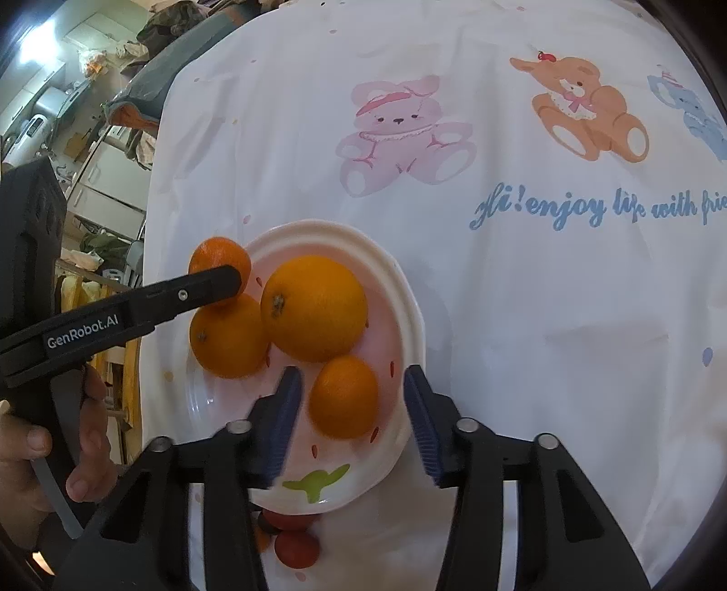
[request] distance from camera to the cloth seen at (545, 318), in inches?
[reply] 4.5 in
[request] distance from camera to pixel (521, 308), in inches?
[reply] 4.7 in
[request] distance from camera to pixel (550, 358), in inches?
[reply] 4.3 in
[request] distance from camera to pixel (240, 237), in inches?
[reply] 9.5 in
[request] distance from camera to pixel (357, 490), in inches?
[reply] 4.7 in
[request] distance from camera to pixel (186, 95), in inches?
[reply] 11.4 in
